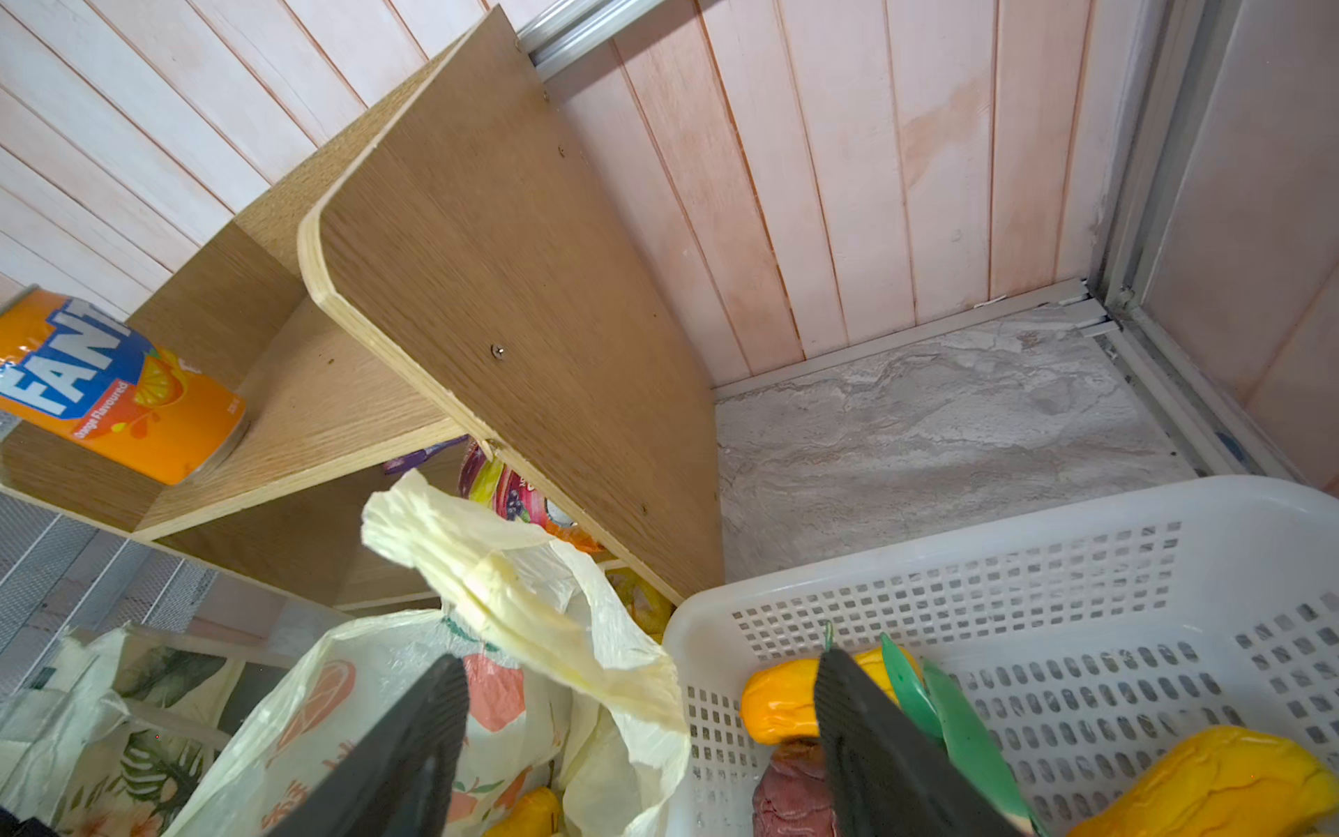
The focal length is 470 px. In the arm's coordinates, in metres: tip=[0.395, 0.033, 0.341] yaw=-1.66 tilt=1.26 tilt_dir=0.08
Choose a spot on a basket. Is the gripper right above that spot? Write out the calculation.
Basket: pixel (1123, 620)
Spot straight below the gripper: (870, 812)
Gap right in the image ≈ 0.178 m
Gap up in the image ≈ 0.079 m
Image right, in the arm's axes = (cos(yaw), sin(yaw)) = (cos(-1.66), sin(-1.66)) = (-0.089, -0.996)
Image up, in the arm's axes = (-sin(yaw), cos(yaw)) = (0.996, -0.089)
Move = gap right · image right + gap up · image up = 0.178 · (-0.089, -0.996) + 0.079 · (0.996, -0.089) = (0.063, -0.184) m
Target = tip + move = (0.395, 0.033) + (0.063, -0.184) = (0.458, -0.151) m
Length of the move = √(0.063² + (-0.184)²) = 0.194 m
Lined up (within 0.02 m)? 0.194 ≥ 0.02, so no
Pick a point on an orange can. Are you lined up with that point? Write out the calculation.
Orange can: pixel (91, 381)
Spot straight below the gripper: (870, 812)
Gap right in the image ≈ -0.292 m
Gap up in the image ≈ 0.160 m
Image right, in the arm's axes = (cos(yaw), sin(yaw)) = (cos(-1.66), sin(-1.66)) = (-0.089, -0.996)
Image up, in the arm's axes = (-sin(yaw), cos(yaw)) = (0.996, -0.089)
Move = gap right · image right + gap up · image up = -0.292 · (-0.089, -0.996) + 0.160 · (0.996, -0.089) = (0.185, 0.277) m
Target = tip + move = (0.395, 0.033) + (0.185, 0.277) = (0.580, 0.310) m
Length of the move = √(0.185² + 0.277²) = 0.333 m
Lined up (within 0.02 m)? 0.333 ≥ 0.02, so no
